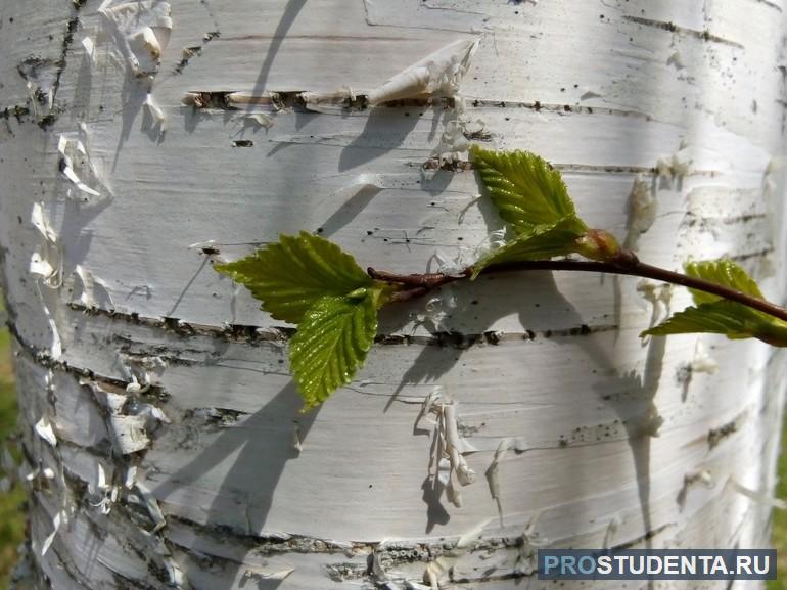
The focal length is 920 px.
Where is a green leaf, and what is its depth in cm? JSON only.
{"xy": [295, 274], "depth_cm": 15.2}
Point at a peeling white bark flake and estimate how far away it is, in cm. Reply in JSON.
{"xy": [429, 74], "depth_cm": 15.1}
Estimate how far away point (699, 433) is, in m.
0.190
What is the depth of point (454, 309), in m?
0.160
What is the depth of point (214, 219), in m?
0.159
